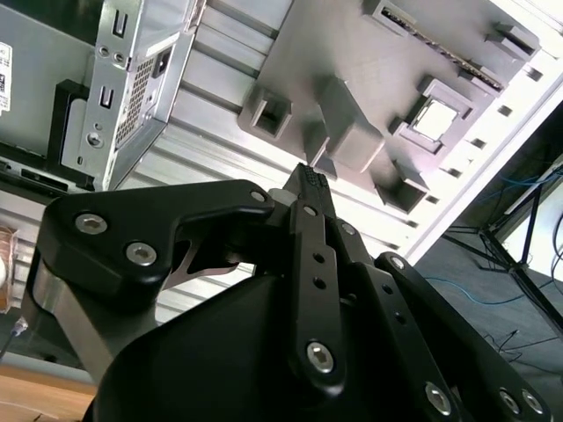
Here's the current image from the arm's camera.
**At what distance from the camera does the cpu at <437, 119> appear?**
342 millimeters

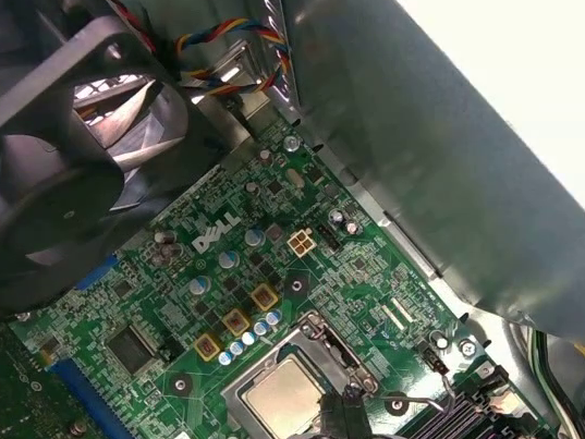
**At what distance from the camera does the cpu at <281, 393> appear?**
204 millimeters

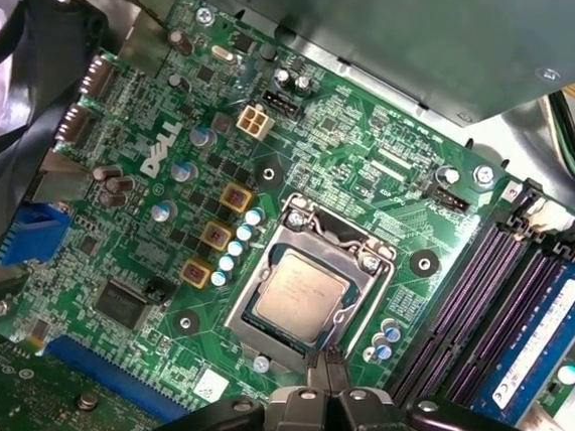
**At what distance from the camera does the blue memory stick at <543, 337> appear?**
141 millimeters

